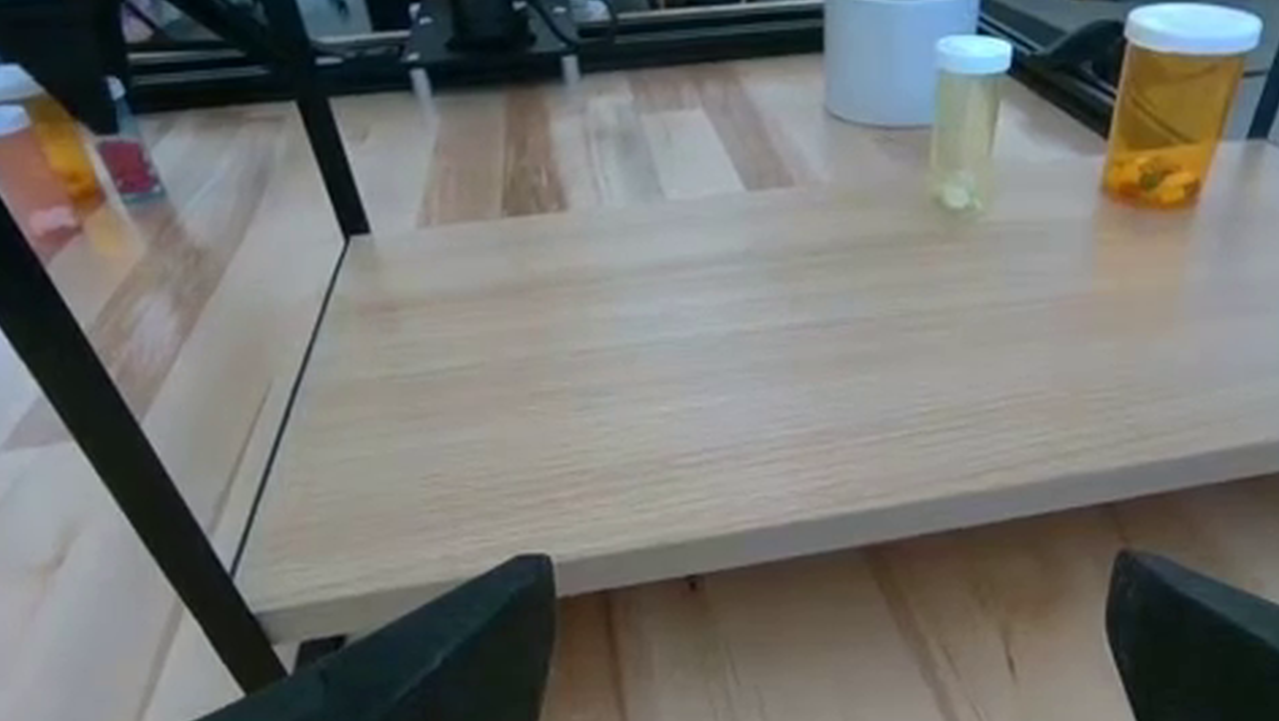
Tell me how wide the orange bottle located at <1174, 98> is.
roughly 4.4 centimeters

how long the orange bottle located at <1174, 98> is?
roughly 8.1 centimeters

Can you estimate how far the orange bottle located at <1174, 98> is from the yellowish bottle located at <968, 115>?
roughly 8.2 centimeters

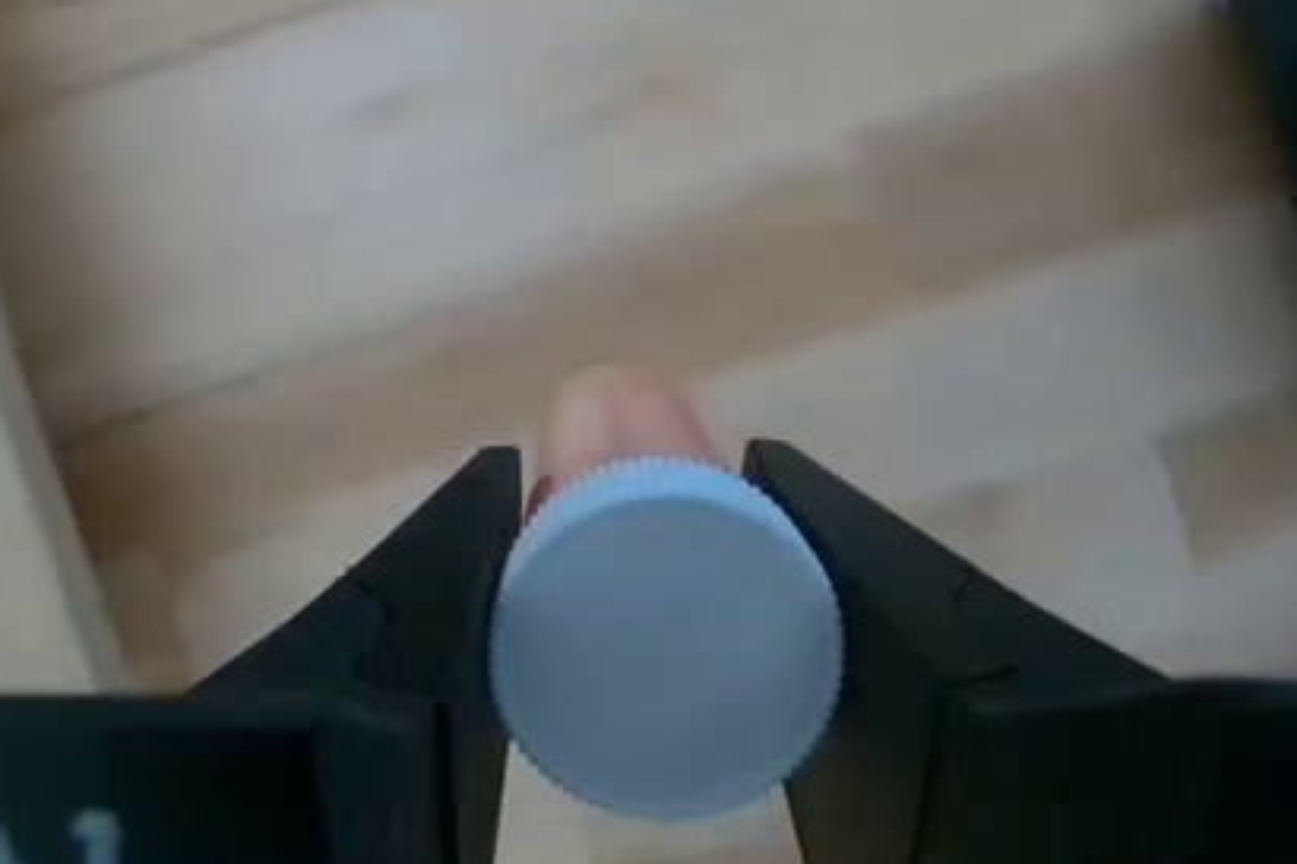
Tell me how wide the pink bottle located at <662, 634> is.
roughly 2.6 centimeters

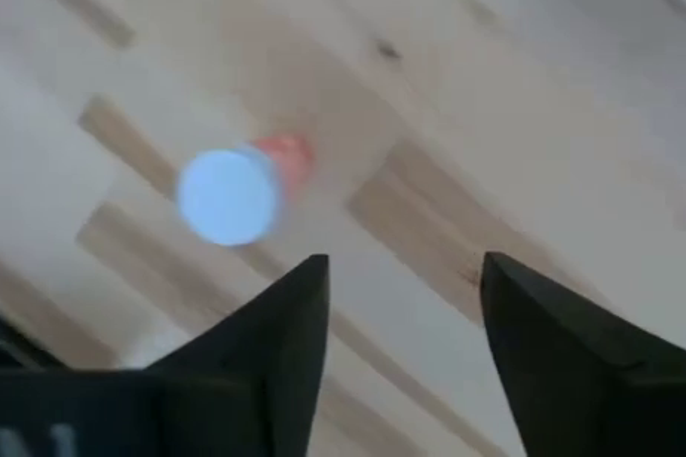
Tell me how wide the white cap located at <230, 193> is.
roughly 2.8 centimeters

